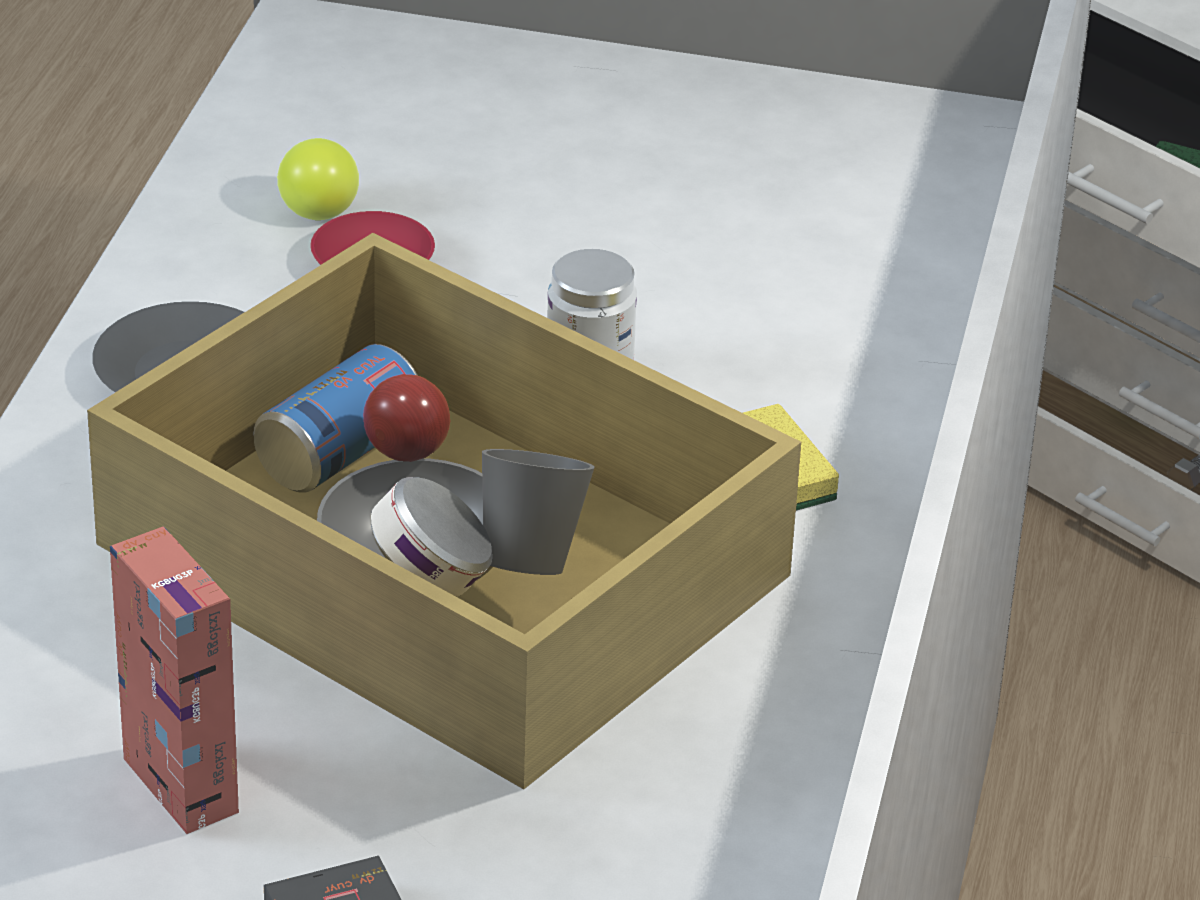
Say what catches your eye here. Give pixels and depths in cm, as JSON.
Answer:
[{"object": "can", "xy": [324, 421], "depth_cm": 257.0}, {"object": "ball", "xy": [318, 179], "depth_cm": 285.0}]

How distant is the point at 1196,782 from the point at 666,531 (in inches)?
47.85

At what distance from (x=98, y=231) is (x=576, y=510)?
1836mm

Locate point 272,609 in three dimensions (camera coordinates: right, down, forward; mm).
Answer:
(-226, 110, 2443)

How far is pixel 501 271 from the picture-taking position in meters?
2.844

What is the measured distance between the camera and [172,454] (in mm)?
2437

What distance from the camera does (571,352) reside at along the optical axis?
8.415 feet

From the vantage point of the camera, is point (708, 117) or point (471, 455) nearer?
point (471, 455)

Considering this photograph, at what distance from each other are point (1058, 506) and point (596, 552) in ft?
4.368

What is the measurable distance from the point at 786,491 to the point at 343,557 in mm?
329

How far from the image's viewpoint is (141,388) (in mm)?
2498

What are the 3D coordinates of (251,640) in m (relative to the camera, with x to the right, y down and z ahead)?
(-0.243, 0.133, 2.467)

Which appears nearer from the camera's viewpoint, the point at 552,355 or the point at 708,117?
the point at 552,355

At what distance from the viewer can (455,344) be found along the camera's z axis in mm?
2645

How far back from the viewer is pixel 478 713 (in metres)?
2.346

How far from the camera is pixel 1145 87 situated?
3.603m

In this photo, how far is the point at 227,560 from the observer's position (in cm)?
245.0
